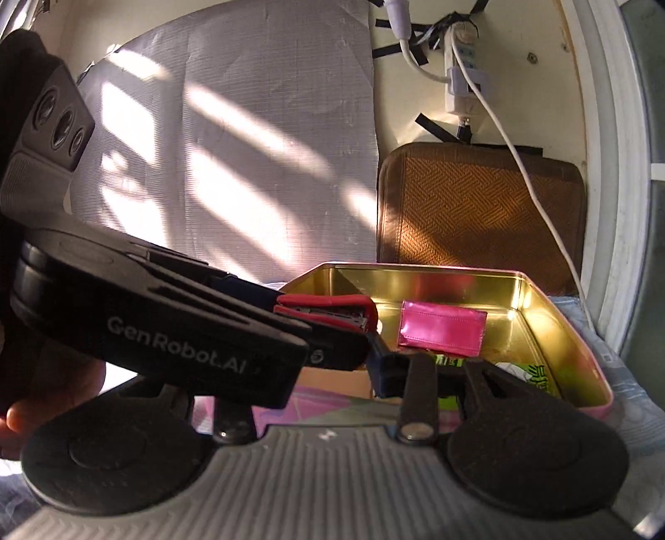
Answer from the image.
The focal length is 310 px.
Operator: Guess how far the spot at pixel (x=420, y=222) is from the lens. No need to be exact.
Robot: About 44 centimeters.
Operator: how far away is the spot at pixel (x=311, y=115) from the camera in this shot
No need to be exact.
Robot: About 45 centimeters.
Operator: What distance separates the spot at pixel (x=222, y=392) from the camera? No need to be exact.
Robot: About 7 centimeters.
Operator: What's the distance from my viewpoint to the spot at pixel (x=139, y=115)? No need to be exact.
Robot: About 50 centimeters.
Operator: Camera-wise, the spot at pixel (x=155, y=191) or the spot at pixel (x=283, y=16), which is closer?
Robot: The spot at pixel (x=283, y=16).
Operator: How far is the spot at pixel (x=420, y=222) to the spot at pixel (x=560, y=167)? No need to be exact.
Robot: About 26 centimeters.
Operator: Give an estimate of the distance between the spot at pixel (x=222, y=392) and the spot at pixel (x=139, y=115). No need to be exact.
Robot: About 66 centimeters.
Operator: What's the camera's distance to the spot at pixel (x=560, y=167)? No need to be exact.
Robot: About 37 centimeters.
